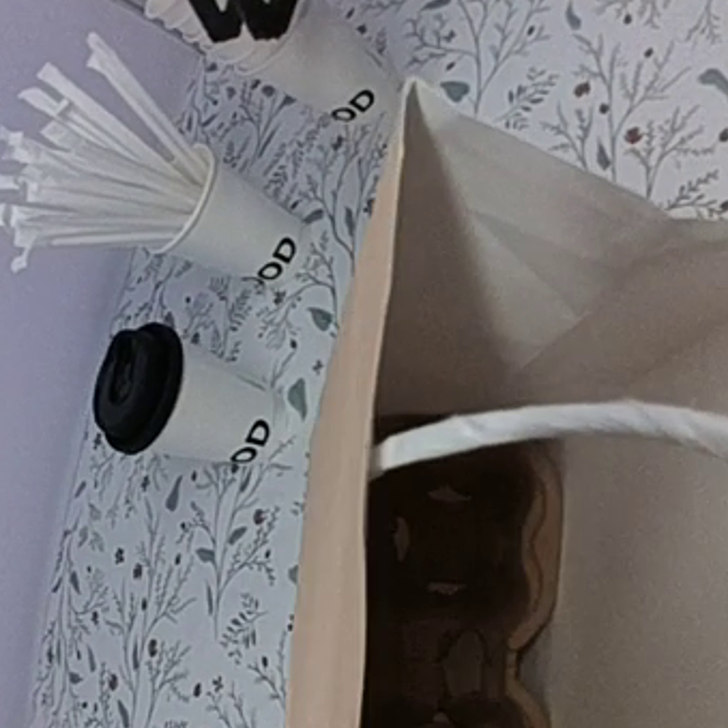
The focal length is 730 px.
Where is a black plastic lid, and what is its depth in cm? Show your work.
Pixel: (142, 370)
Edges: (116, 450), (158, 324)
Size in pixels = √((158 − 116)² + (450 − 324)²) = 133 px
Actual size ≈ 8.7 cm
Depth = focal length × actual size ÷ size in pixels = 730 × 8.7 ÷ 133 = 47.8 cm
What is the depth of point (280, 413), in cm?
52.5
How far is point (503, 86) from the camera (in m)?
0.459
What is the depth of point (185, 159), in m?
0.504
